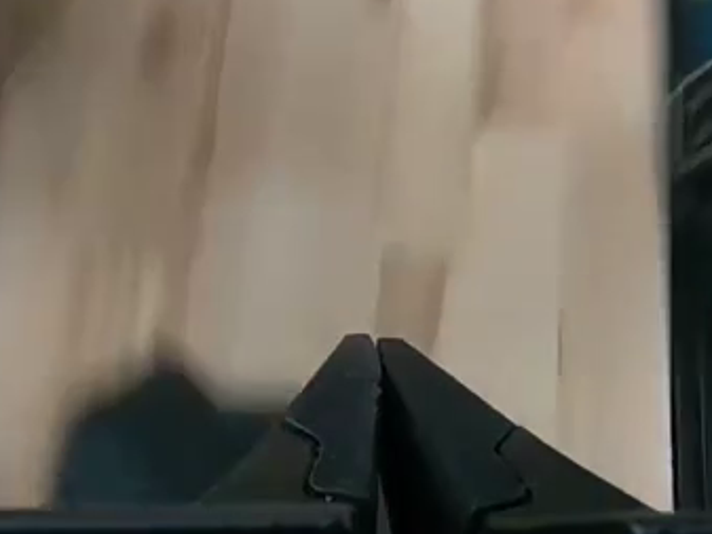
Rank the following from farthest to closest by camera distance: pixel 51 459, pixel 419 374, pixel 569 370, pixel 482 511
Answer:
pixel 569 370 → pixel 51 459 → pixel 419 374 → pixel 482 511

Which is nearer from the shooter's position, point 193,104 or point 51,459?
point 51,459

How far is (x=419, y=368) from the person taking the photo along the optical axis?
0.307 ft

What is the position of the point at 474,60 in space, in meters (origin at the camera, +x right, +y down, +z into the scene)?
(0.063, -0.110, 0.365)

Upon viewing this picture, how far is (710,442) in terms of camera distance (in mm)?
319

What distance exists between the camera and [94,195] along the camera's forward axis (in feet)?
1.038

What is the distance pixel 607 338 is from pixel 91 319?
237 mm

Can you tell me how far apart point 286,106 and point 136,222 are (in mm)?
95

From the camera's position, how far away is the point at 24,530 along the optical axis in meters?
0.033

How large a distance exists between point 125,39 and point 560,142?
0.754ft

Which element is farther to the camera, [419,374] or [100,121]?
[100,121]

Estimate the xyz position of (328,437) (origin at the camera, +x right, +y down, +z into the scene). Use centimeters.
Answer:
(-0.3, 1.8, 7.1)

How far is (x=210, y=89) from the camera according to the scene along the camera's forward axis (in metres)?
0.341

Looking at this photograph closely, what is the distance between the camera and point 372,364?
94 mm

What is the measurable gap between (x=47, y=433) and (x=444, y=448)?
258mm

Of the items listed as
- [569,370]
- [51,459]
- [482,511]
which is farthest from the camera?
[569,370]

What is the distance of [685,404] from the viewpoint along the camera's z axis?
0.322 meters

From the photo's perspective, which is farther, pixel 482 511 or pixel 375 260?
pixel 375 260

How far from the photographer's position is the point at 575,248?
340 mm

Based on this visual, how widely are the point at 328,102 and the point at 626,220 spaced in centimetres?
16.1

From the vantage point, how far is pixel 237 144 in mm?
334

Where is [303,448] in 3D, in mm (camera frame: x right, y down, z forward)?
(-5, 18, 69)

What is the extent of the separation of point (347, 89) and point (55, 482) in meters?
0.228
